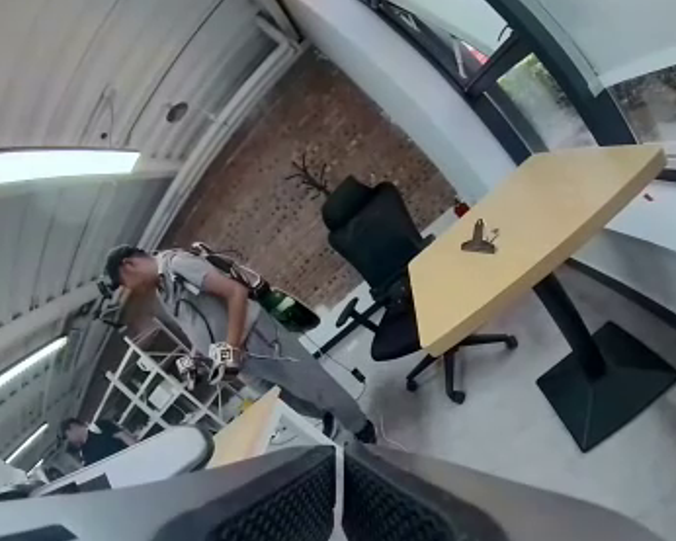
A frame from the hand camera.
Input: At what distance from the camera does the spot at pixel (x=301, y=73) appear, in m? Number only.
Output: 2.89
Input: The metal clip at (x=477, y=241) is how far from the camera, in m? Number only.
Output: 0.71
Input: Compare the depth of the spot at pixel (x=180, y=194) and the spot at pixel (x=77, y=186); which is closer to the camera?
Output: spot at pixel (x=77, y=186)
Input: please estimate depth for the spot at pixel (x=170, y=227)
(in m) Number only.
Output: 3.52
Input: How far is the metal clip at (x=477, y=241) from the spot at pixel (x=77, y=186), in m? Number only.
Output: 3.12
